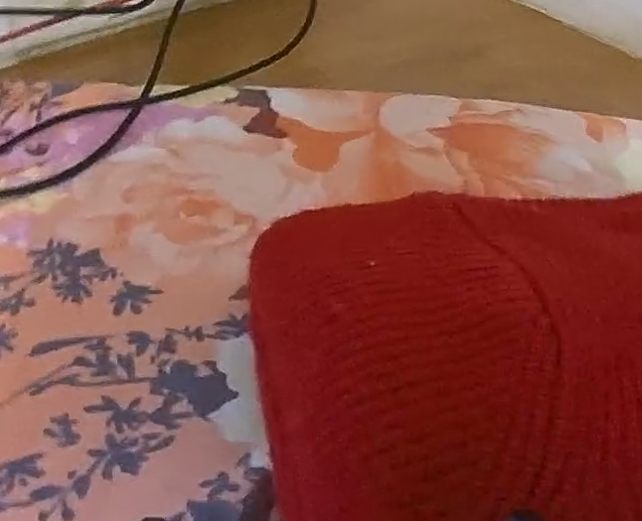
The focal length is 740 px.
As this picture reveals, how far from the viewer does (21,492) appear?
0.22 meters

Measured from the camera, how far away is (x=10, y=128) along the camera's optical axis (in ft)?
1.21

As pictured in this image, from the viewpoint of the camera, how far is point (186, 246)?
320mm

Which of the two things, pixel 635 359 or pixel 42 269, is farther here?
pixel 42 269

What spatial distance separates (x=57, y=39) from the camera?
0.47 meters

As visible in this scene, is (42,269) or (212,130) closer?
(42,269)

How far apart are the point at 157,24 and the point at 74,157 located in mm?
199

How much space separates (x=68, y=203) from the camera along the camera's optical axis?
13.17 inches

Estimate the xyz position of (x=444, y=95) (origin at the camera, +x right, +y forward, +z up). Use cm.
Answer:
(8.0, 47.4, 10.9)

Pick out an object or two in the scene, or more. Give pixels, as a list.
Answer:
- red knit garment (573, 376)

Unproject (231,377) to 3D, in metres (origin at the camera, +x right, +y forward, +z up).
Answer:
(-0.033, 0.267, -0.042)

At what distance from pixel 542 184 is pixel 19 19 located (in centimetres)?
34.0

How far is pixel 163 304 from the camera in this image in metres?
0.29

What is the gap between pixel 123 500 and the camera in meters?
0.22

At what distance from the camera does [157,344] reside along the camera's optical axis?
27.6 centimetres

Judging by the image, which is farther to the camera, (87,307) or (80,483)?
(87,307)

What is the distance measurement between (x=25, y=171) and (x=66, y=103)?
0.05m

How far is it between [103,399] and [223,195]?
12.9 centimetres
